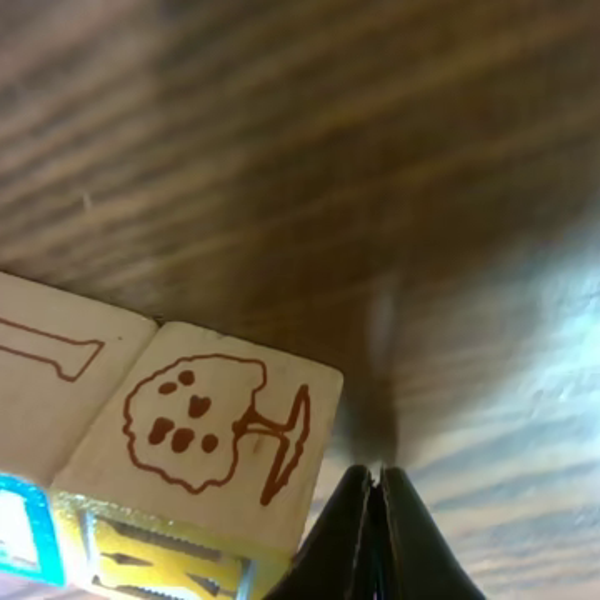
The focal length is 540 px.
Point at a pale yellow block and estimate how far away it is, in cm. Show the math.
Position in the image: (197, 459)
Endpoints: (85, 439), (308, 500)
Apparent size = √((308 − 85)² + (500 − 439)²) = 231 px
Real size ≈ 3.1 cm
Distance from the camera = focal length × real size ÷ apparent size = 540 × 3.1 ÷ 231 = 7.2 cm
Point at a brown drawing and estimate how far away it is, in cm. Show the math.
Position in the image: (182, 415)
Endpoints: (123, 411), (306, 438)
Apparent size = √((306 − 123)² + (438 − 411)²) = 185 px
Real size ≈ 2.6 cm
Distance from the camera = focal length × real size ÷ apparent size = 540 × 2.6 ÷ 185 = 7.6 cm
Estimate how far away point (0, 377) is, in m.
0.075
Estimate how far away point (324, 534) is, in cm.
6.8
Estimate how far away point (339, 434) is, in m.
0.097
